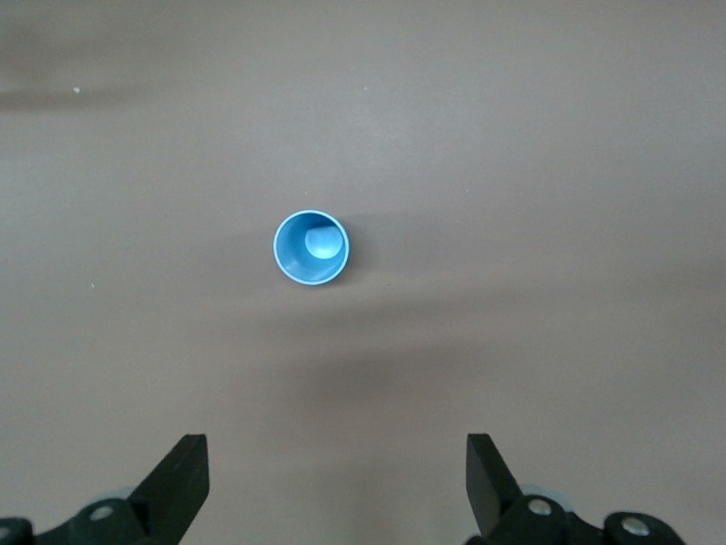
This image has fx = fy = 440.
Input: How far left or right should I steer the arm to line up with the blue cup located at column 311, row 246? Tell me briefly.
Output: Probably 6.1 centimeters left.
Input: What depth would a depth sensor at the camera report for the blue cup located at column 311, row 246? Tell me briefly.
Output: The depth is 56.5 centimeters.
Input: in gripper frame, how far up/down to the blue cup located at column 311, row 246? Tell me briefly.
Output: You'd move 6.6 centimeters up.
